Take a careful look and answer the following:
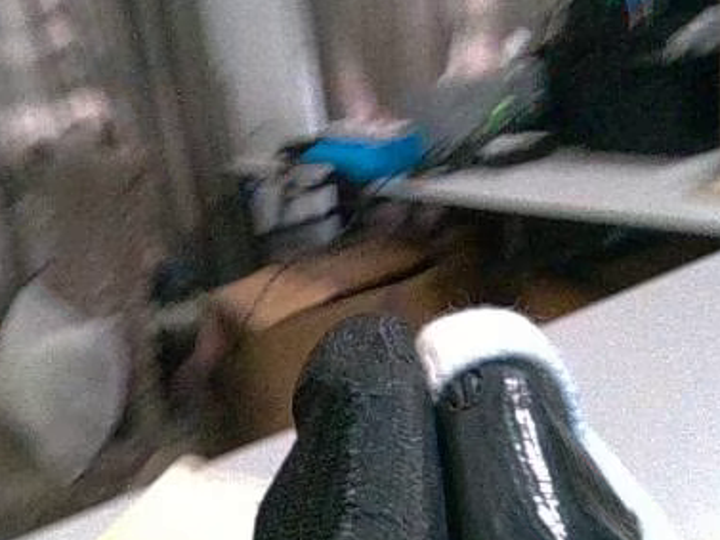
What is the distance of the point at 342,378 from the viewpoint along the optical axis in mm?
77

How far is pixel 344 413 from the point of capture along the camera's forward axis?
7.3cm

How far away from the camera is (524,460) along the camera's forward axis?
0.07 meters

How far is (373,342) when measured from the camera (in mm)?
82

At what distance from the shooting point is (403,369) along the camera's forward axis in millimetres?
79

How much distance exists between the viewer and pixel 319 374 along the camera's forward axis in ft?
0.26

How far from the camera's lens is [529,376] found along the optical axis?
0.248 ft

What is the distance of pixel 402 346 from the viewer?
82 millimetres

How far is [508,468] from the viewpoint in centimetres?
6.8
